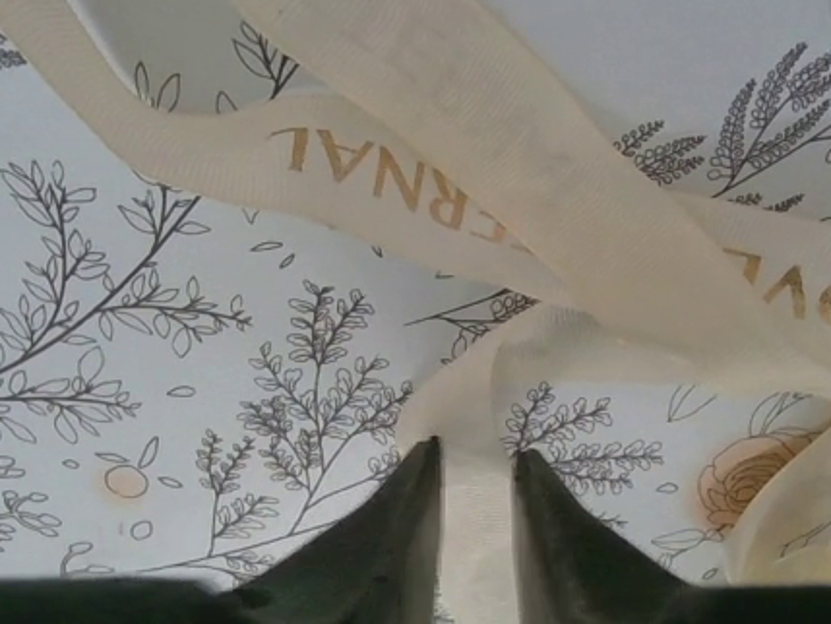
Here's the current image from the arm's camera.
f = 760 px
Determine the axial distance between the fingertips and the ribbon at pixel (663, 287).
I'd say 1.2 cm.

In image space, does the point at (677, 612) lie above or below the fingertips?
The point at (677, 612) appears below the fingertips in the image.

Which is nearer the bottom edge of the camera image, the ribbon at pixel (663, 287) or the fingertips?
The fingertips are closer to the bottom edge than the ribbon at pixel (663, 287).

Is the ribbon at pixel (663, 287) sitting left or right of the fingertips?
Hmm, right.

